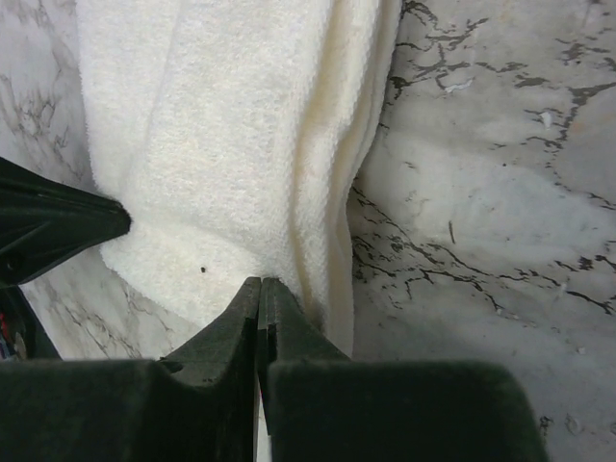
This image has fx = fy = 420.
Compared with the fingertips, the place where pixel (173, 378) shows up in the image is lower.
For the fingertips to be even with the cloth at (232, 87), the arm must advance 3.7 cm.
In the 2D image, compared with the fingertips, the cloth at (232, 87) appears higher.
